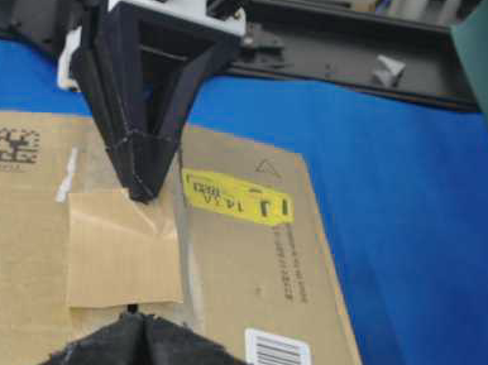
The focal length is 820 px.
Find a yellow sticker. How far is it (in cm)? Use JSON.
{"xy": [213, 192], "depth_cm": 41.8}
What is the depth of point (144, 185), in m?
0.354
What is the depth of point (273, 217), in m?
0.420
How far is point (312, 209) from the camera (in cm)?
43.6
